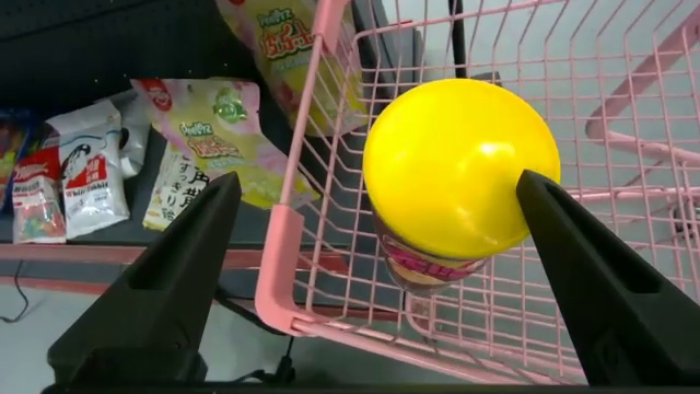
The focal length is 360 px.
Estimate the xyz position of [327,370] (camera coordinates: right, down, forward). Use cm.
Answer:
(-5.2, 43.1, 90.4)

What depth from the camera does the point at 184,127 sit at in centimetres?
38.6

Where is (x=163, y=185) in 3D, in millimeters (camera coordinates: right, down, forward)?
(-280, -20, 545)

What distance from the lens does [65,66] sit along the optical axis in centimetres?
62.1

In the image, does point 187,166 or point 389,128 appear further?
point 187,166

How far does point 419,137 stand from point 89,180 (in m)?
0.65

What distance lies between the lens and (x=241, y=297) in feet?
3.05

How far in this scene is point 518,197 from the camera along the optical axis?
0.12 metres

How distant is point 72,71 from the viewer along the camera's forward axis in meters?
0.63

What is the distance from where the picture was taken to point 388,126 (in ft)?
0.42

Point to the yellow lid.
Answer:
[454, 164]

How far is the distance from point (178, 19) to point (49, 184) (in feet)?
1.25

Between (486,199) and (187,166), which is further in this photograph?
(187,166)

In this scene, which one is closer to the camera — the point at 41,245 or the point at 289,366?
the point at 41,245

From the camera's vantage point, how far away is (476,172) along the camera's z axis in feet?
0.38

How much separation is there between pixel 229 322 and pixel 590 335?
105.7 centimetres

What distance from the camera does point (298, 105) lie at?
0.47 m

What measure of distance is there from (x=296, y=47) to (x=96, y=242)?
1.544 feet
